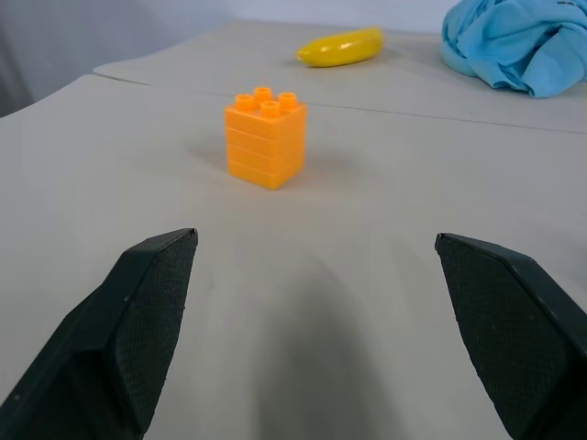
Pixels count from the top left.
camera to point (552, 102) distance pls Its depth is about 12.0 inches.
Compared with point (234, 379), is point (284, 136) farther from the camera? yes
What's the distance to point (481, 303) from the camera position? It's 3.2 inches away.
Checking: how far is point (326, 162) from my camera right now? Depth: 8.5 inches.
